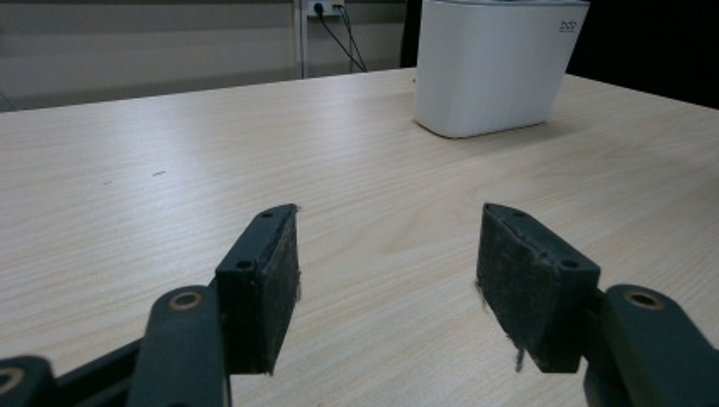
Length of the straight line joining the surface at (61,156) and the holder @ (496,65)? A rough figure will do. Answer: Approx. 35cm.
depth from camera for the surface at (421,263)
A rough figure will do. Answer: Approx. 19cm.
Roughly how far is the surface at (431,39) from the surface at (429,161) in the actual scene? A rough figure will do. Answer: Approx. 11cm.
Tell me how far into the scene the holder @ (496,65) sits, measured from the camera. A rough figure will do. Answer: Approx. 30cm.
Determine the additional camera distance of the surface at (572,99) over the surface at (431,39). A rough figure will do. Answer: Approx. 16cm.
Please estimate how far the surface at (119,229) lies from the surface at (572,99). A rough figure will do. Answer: Approx. 50cm.
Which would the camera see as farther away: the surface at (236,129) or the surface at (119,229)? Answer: The surface at (236,129).
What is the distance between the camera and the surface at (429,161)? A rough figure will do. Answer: Approx. 30cm.
